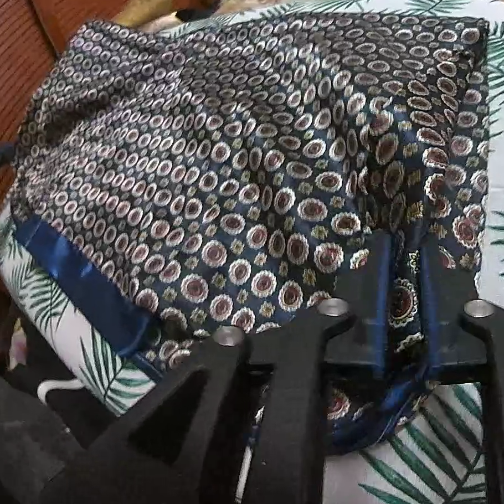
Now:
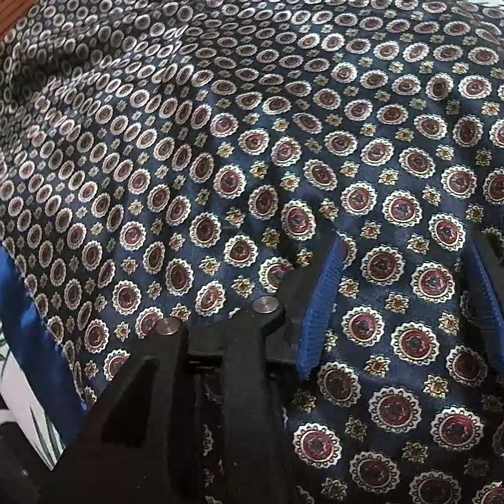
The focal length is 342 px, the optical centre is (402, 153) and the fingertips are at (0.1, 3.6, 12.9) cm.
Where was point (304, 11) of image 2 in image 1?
[261, 43]
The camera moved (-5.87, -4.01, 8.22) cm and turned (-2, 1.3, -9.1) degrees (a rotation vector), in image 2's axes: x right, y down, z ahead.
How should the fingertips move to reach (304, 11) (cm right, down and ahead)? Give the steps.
In image 1: (261, 43)
Lens distortion: too large to triangulate
Depth ≈ 22.1 cm
Right of the camera ≈ -7.0 cm
Down from the camera ≈ -10.0 cm
Offset = (right, down, depth) − fingertips = (-7.0, -10.0, 22.1) − (0.1, 3.6, 12.9) = (-7.1, -13.6, 9.2) cm
If I closed now, would that point be between the fingertips? no
